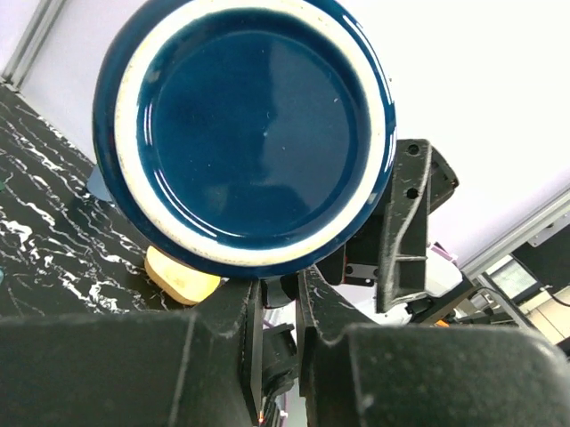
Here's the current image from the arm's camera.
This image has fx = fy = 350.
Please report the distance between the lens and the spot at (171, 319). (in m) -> 0.038 m.
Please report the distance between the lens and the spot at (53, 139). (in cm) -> 70.0 cm.
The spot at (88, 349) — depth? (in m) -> 0.032 m.
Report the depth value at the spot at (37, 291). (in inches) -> 18.1 in.
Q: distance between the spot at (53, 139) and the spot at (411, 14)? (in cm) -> 74.2 cm.
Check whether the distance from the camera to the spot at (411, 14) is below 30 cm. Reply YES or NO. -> NO.
